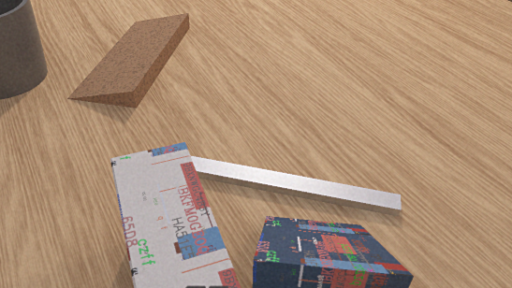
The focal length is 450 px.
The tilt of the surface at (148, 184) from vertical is 90 deg.
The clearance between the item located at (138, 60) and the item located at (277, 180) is 6 centimetres.
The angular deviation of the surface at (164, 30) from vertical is 75 deg.
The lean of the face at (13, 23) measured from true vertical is 2 deg.
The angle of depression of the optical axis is 41 deg.
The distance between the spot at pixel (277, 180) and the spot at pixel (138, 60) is 17 centimetres.
